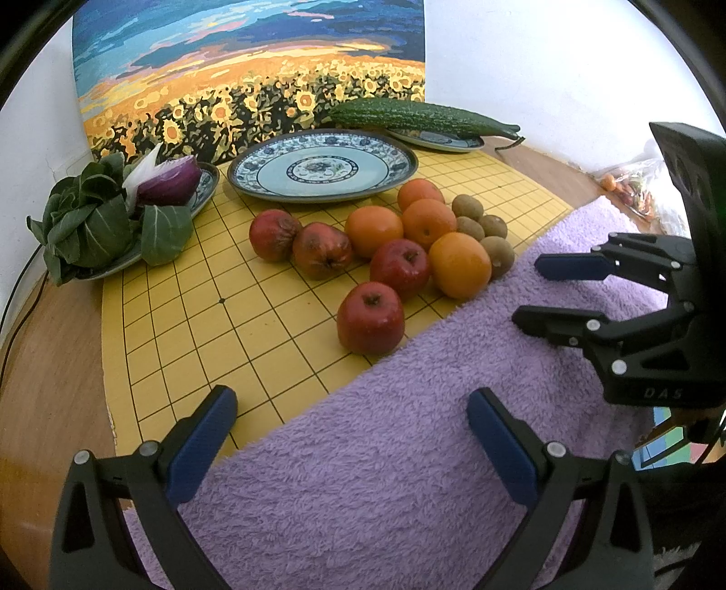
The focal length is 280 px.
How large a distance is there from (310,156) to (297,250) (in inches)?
6.93

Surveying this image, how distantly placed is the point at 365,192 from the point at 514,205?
0.157 metres

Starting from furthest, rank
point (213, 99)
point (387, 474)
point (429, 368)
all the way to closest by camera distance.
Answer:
point (213, 99) → point (429, 368) → point (387, 474)

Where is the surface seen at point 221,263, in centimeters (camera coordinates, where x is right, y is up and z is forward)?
(-8.6, 3.0, 16.7)

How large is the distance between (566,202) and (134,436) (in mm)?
462

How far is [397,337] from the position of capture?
11.7cm

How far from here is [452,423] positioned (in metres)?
0.103

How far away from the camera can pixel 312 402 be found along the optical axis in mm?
115

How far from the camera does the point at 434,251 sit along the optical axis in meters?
0.137

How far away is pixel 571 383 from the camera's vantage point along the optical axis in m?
0.108

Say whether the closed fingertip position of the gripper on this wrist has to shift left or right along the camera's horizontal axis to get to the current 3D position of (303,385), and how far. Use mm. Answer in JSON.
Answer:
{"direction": "left", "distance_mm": 21}

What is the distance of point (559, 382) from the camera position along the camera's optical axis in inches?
4.32

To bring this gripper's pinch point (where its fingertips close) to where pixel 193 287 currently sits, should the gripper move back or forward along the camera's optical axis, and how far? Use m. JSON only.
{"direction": "forward", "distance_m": 0.024}

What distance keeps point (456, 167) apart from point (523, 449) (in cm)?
29.6

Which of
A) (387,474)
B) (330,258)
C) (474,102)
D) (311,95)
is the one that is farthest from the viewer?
(474,102)

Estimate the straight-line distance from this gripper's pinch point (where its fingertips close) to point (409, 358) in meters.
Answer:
0.030

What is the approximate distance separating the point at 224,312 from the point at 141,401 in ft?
0.227

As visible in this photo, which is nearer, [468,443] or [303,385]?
[468,443]

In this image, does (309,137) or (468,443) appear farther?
(309,137)

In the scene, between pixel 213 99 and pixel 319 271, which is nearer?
pixel 319 271

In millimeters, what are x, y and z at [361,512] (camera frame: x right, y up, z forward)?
(4, -75, 82)

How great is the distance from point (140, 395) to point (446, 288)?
17.1 centimetres

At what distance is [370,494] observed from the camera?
0.087 metres

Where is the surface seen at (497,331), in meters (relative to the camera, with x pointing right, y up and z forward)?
(0.076, -0.012, 0.131)

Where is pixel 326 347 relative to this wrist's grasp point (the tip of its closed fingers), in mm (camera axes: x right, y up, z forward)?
(-12, 16, 1)

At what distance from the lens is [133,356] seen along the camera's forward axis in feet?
0.402

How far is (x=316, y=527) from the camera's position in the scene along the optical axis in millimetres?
78
